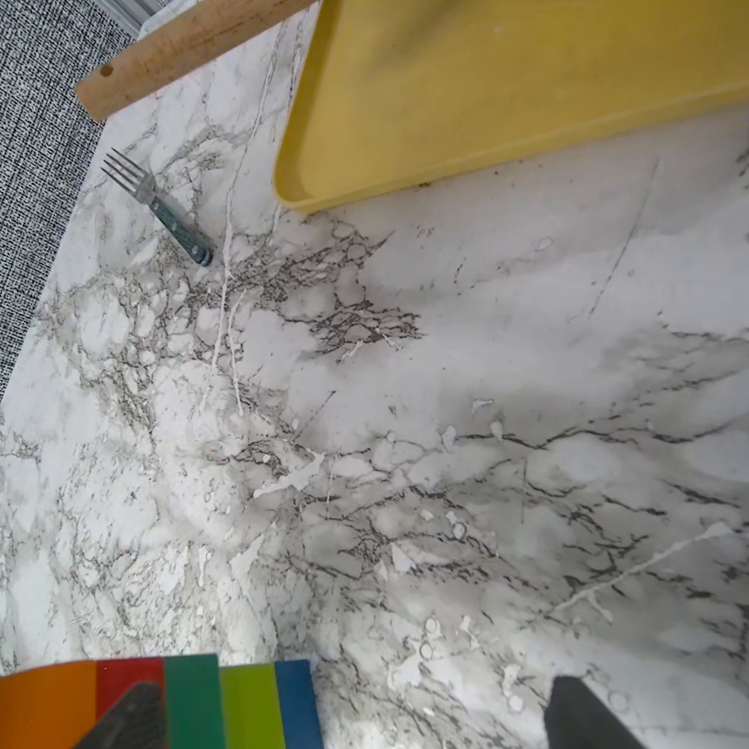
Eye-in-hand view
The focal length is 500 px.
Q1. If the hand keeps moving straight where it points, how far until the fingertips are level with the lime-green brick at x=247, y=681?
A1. 5.8 cm.

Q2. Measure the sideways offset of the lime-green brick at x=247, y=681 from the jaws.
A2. Left by 3.8 cm.

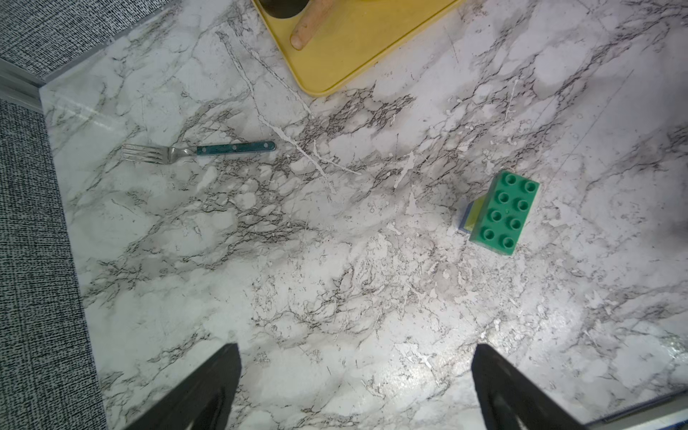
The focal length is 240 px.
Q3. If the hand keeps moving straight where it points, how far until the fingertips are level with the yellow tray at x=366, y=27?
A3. 32.6 cm.

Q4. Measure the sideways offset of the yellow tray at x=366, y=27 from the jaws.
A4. Right by 2.0 cm.

